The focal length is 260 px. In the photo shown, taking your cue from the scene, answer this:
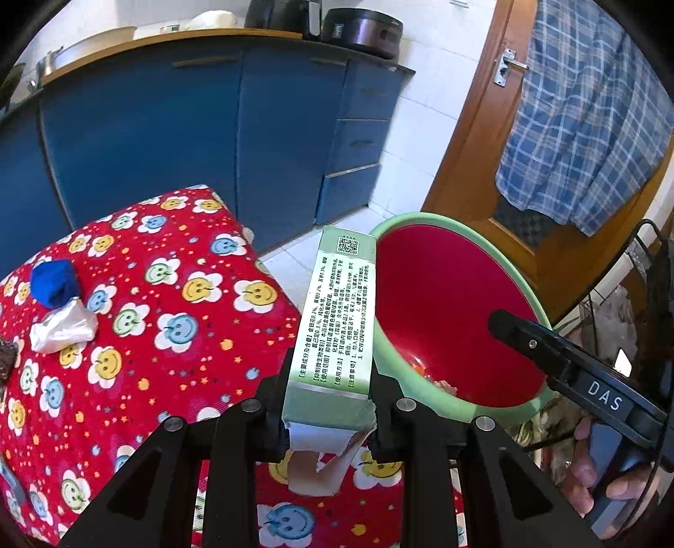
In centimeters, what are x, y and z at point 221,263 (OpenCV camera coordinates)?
(-10.4, -2.4, 23.1)

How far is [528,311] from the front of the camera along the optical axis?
255 mm

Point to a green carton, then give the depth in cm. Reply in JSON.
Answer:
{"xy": [337, 312], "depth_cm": 9.0}

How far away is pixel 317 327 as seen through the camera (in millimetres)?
85

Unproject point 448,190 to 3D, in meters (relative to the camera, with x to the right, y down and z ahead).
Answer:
(0.509, -0.424, 0.989)

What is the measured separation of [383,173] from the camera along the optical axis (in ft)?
3.910

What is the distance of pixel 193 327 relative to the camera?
18.4cm

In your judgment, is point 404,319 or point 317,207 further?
point 317,207

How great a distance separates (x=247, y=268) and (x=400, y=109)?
1.121 meters

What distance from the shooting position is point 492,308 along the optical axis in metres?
0.308

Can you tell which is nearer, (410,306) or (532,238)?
(410,306)

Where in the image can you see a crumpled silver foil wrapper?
(63, 329)

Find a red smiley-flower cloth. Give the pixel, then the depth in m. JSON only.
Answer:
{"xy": [168, 337], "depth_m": 0.173}

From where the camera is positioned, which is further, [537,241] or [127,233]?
[537,241]

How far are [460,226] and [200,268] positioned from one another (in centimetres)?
30.1

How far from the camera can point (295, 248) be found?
42.10 inches

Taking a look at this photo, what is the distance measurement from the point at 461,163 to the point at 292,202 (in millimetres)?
704

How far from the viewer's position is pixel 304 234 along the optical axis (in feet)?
3.663

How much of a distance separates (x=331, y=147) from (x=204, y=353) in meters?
0.888

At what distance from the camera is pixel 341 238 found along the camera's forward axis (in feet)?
0.367
